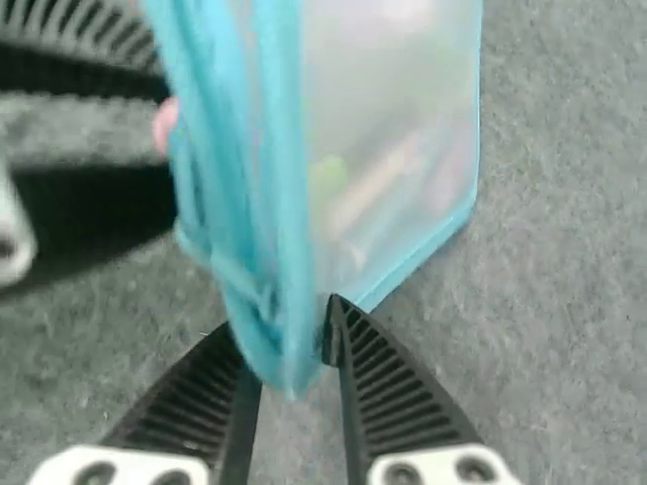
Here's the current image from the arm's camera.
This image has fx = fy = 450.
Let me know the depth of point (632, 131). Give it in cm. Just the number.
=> 34.0
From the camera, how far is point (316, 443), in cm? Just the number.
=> 21.8
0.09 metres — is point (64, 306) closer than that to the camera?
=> no
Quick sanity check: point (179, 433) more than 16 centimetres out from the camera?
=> no
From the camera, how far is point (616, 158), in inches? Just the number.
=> 13.0
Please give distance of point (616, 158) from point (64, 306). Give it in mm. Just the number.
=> 360
